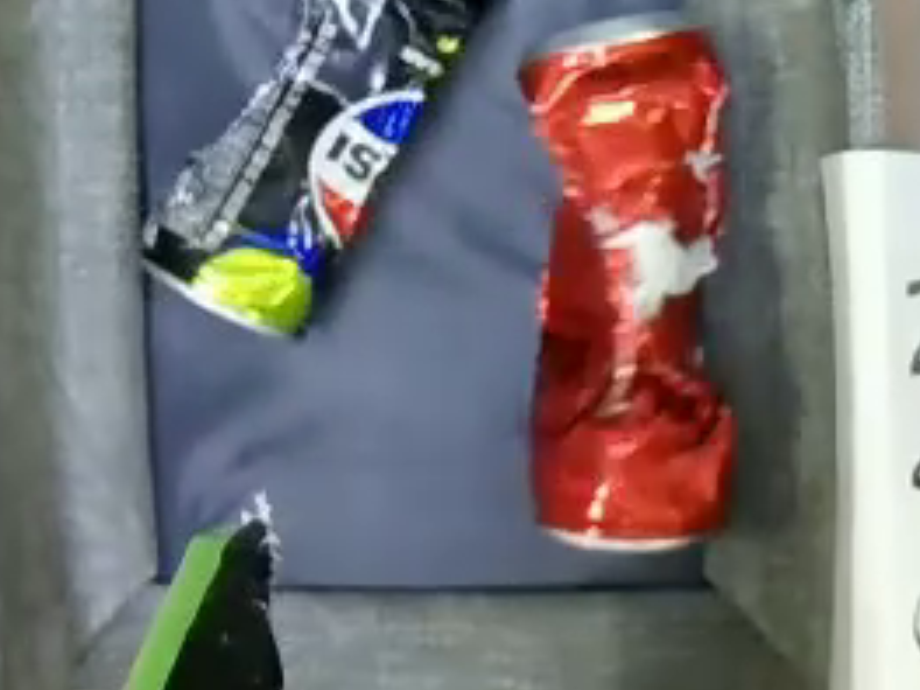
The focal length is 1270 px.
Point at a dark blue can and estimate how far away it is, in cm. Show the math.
Position in the image: (302, 117)
Edge pixels: (259, 85), (393, 161)
Size in the image = sqrt((393 - 259)^2 + (161 - 85)^2) = 154 px
Real size ≈ 4.1 cm
Depth = focal length * real size / size in the image = 1270 * 4.1 / 154 = 33.8 cm
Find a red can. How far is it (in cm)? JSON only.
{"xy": [627, 285], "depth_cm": 30.9}
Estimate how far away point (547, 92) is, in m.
0.31
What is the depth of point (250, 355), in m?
0.36
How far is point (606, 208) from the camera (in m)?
0.31
